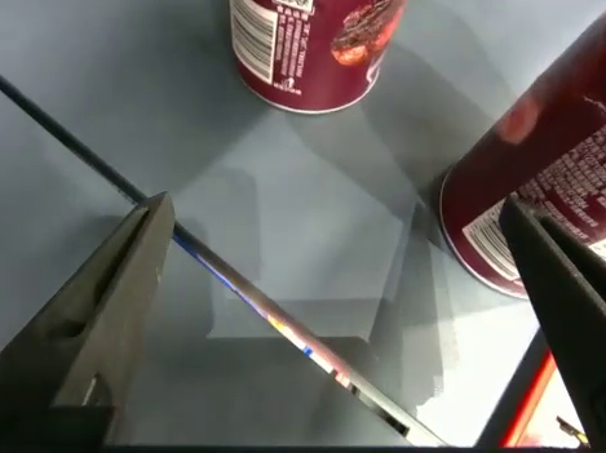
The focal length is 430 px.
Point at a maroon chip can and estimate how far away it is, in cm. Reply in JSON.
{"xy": [310, 32], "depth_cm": 14.0}
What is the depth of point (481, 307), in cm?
16.1
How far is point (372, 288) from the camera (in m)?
0.160
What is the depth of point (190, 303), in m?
0.153
